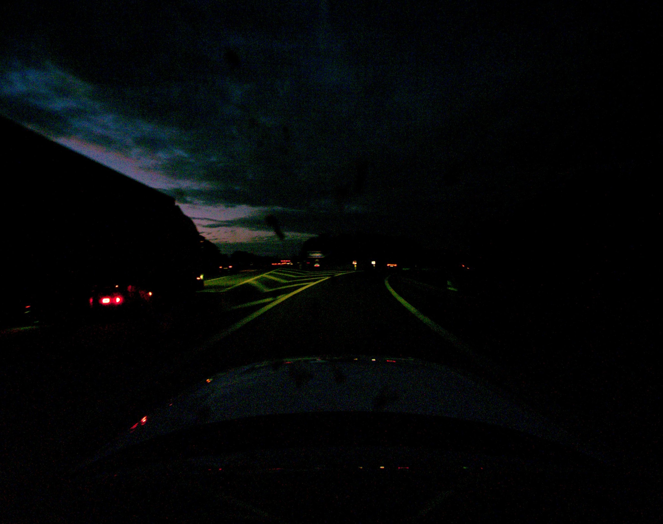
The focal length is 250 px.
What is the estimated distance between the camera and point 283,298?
9.69 m

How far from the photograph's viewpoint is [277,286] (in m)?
13.8

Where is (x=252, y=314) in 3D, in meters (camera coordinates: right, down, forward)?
(-2.36, 1.49, 7.00)

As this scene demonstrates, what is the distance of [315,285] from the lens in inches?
577

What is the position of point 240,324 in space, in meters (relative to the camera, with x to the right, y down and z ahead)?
(-2.24, 1.48, 5.81)

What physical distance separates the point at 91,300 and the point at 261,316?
384 cm

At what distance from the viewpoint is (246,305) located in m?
8.34

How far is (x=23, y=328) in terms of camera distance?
16.8ft

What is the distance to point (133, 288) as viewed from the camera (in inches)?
296

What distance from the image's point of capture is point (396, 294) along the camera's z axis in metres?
11.4

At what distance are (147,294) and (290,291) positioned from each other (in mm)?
5419

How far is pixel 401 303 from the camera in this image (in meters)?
9.06

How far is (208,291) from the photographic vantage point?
1315 centimetres

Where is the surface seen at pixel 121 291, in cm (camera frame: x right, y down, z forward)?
(-608, 87, 704)
